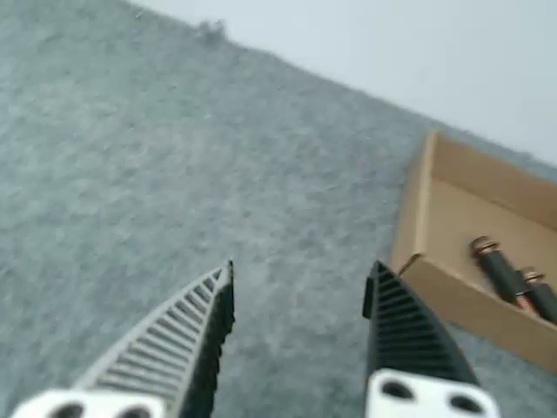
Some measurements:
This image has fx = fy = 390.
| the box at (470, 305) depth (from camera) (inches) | 9.0 |
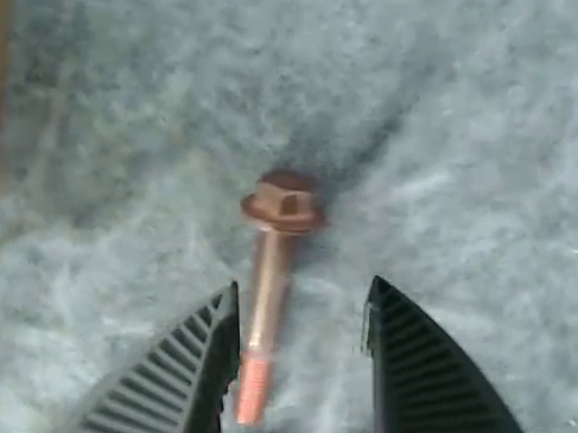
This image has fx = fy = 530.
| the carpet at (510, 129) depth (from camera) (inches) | 5.1 |
